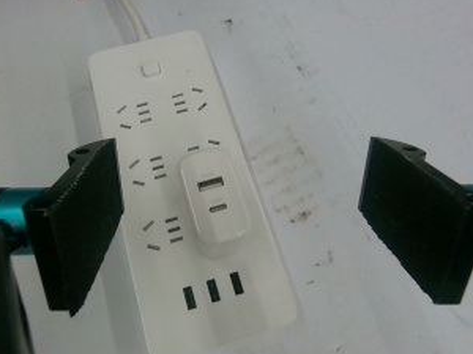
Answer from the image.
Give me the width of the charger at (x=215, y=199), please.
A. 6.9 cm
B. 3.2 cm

B

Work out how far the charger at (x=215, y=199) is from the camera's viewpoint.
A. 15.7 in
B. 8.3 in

B

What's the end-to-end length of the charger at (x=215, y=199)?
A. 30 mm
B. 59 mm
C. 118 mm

B

